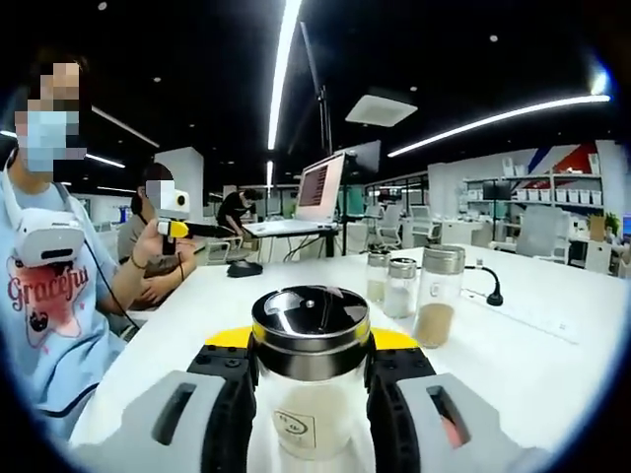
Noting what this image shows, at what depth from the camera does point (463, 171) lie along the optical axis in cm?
393.0

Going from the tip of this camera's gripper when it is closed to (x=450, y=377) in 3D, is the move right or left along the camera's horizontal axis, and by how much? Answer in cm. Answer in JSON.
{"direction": "right", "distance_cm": 3.6}

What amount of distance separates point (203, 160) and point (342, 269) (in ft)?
17.84

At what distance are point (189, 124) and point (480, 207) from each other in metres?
6.26

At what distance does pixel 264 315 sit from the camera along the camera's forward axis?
0.280ft

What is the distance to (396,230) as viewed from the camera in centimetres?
294.6

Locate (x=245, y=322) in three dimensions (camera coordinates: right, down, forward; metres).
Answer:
(-0.106, 0.135, 0.292)

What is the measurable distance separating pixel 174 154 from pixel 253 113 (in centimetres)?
233.4

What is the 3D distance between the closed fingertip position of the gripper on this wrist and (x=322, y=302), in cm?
4.3

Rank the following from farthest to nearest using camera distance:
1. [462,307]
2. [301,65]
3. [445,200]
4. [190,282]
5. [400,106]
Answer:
[445,200] → [400,106] → [301,65] → [190,282] → [462,307]

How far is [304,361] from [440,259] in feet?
0.64

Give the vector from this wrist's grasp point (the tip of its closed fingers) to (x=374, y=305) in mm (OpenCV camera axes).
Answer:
(97, 70, 221)

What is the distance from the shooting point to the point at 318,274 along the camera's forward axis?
557mm

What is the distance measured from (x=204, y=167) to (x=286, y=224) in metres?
5.40

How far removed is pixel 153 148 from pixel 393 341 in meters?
5.52

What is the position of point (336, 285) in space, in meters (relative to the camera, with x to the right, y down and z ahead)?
(0.053, 0.113, 0.468)

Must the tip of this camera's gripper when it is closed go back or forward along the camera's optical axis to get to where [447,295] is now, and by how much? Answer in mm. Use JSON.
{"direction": "forward", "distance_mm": 67}

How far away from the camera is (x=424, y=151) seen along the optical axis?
4466mm

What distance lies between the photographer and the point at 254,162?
5170mm

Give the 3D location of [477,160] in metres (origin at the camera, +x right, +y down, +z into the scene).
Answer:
(3.913, -1.810, 3.590)

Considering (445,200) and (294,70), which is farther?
(445,200)

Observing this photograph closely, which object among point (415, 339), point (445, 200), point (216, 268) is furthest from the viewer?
point (445, 200)

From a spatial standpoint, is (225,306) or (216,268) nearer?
(225,306)

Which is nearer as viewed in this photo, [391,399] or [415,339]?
[391,399]

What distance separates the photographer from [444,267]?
0.640 ft

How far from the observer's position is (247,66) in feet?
5.95

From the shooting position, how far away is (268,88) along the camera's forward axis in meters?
2.37
